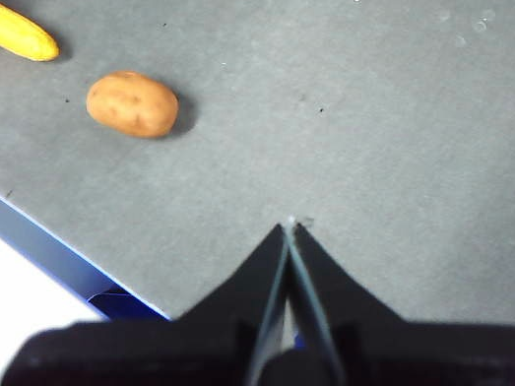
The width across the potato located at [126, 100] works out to 5.9 centimetres.
